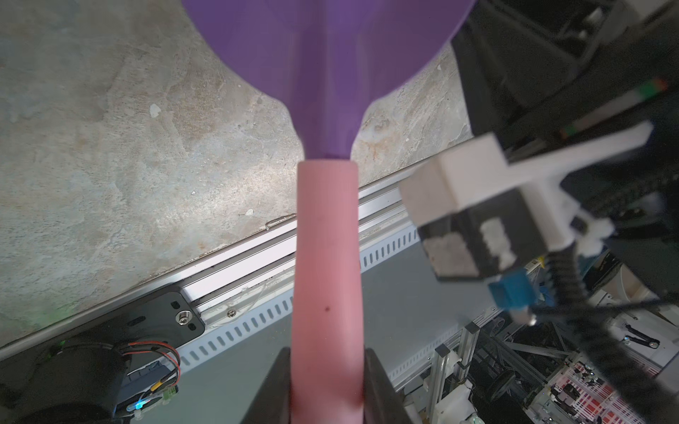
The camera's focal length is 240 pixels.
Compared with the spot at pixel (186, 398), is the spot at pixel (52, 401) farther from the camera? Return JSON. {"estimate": false}
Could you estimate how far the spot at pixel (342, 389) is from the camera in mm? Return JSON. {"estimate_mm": 66}
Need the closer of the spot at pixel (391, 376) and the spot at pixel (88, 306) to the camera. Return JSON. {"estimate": "spot at pixel (88, 306)"}
